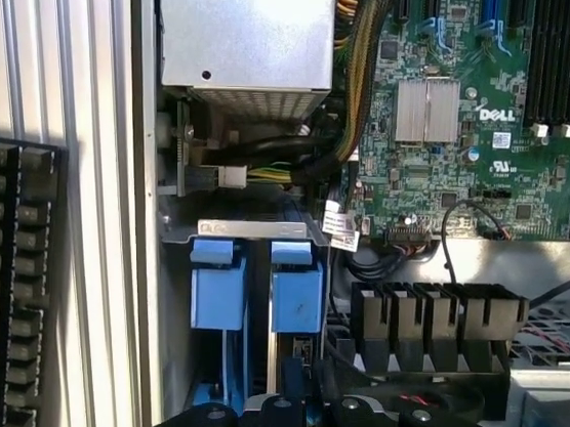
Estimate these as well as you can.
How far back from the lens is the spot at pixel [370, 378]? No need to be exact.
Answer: 21 cm
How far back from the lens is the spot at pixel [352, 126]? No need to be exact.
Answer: 22 cm
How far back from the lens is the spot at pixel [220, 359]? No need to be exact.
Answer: 22 cm
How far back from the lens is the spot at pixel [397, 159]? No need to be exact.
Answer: 29 cm
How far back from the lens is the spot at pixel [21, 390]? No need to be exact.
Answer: 30 cm
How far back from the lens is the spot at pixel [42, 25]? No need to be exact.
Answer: 30 cm
